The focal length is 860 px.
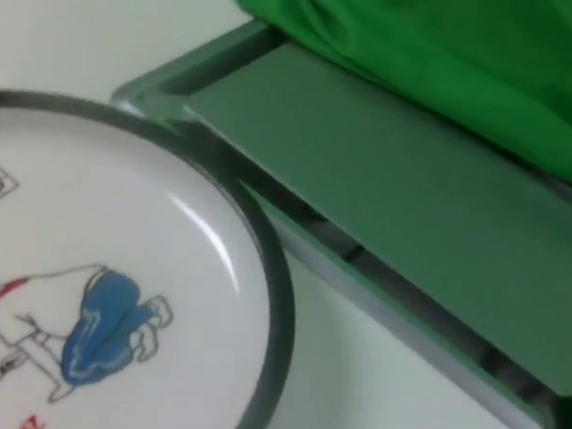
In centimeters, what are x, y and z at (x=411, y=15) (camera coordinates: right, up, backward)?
(6.0, 9.6, -41.3)

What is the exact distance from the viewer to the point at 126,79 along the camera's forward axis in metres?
0.399

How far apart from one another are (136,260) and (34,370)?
0.053 meters

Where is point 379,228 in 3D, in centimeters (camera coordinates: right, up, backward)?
(3.8, -0.6, -34.8)

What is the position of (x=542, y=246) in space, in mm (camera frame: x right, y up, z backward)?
(106, -13, -350)

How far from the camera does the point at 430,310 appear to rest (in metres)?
0.324

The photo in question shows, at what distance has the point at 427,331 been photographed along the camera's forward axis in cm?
31.4

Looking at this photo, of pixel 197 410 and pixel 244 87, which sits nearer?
pixel 197 410

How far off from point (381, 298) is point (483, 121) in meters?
0.111

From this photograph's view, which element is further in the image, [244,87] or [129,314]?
[244,87]

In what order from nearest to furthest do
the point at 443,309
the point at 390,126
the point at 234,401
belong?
the point at 234,401 → the point at 443,309 → the point at 390,126

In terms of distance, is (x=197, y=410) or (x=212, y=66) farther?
(x=212, y=66)

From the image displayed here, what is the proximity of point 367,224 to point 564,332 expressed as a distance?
0.089 meters

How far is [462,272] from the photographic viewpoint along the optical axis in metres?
0.337

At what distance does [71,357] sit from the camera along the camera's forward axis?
0.292m

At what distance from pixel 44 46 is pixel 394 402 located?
23.0 centimetres

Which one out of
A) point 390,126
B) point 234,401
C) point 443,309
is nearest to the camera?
point 234,401

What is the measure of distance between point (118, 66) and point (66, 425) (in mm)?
184

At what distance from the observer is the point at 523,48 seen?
37.9cm

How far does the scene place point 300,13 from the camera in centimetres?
42.4

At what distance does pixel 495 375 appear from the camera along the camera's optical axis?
1.004 ft

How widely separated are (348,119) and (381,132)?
0.053ft

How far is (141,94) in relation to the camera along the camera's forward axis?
0.388 m
